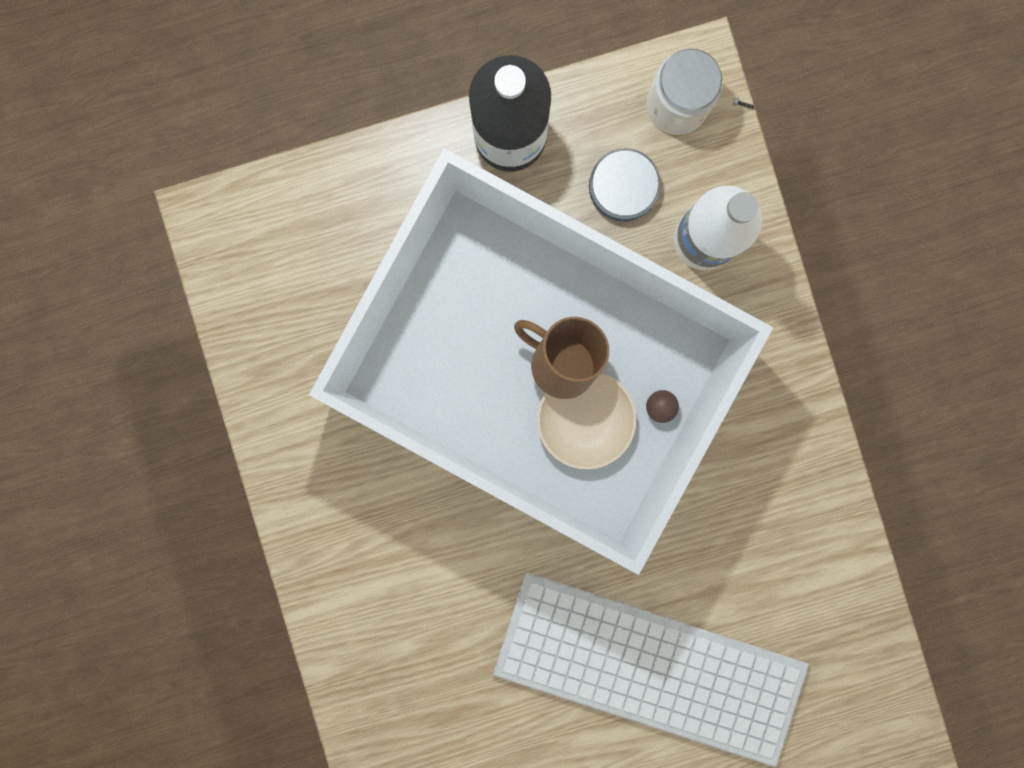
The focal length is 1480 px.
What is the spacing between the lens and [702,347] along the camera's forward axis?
1797 mm

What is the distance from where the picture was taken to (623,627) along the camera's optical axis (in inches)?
70.18

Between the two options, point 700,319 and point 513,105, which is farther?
point 700,319

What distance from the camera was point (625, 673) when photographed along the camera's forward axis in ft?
5.837

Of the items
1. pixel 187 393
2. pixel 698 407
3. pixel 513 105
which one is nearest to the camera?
pixel 513 105

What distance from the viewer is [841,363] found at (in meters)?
2.729

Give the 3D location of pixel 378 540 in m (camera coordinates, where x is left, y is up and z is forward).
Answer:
(0.162, -0.190, 1.798)

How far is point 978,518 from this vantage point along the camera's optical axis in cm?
272.6

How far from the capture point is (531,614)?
178.3 centimetres

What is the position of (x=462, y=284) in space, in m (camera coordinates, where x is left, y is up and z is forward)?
(0.060, 0.121, 1.798)

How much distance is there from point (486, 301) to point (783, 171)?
1114 mm

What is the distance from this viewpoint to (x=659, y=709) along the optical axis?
1.779 meters

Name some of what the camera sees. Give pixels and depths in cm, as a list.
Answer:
- bowl [588,424]: 179.2 cm
- ball [662,406]: 175.7 cm

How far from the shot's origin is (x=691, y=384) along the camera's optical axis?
70.74 inches

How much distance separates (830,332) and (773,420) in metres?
0.978

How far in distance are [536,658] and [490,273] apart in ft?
1.533

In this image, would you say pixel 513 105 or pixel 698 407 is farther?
pixel 698 407

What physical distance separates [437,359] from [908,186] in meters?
1.289
